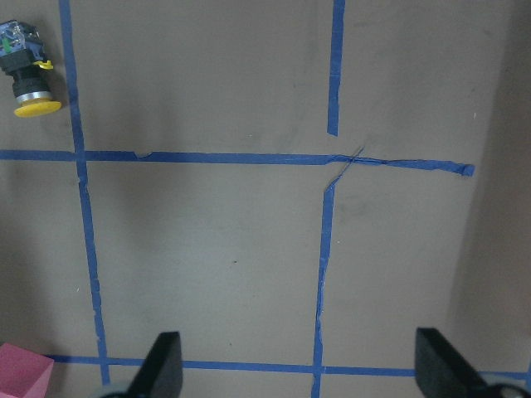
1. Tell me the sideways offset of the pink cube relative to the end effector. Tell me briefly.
Estimate: 275 millimeters left.
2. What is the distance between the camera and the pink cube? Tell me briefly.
Looks like 412 millimeters.
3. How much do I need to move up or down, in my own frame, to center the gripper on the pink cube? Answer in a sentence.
Offset is 150 millimeters down.
